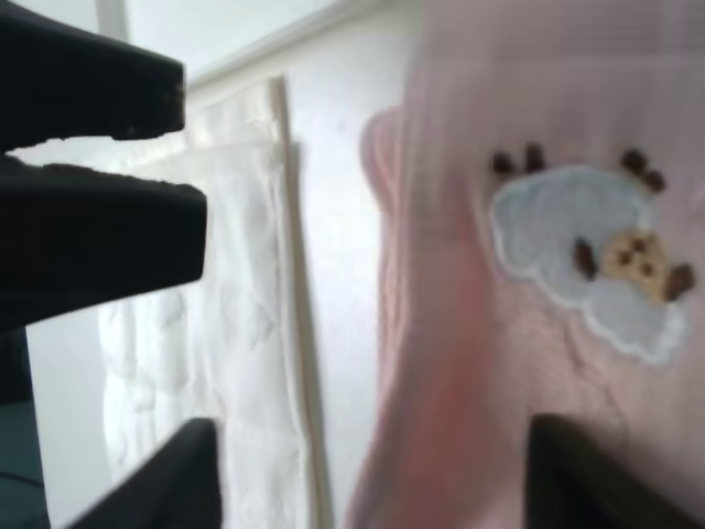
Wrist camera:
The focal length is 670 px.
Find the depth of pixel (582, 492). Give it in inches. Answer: ~3.7 inches
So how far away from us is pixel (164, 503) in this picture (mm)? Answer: ~89 millimetres
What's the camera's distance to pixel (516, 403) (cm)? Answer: ~12.1 centimetres
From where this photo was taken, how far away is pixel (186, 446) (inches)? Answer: ~4.1 inches
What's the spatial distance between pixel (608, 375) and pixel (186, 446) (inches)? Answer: ~2.7 inches
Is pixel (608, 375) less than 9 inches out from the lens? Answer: yes
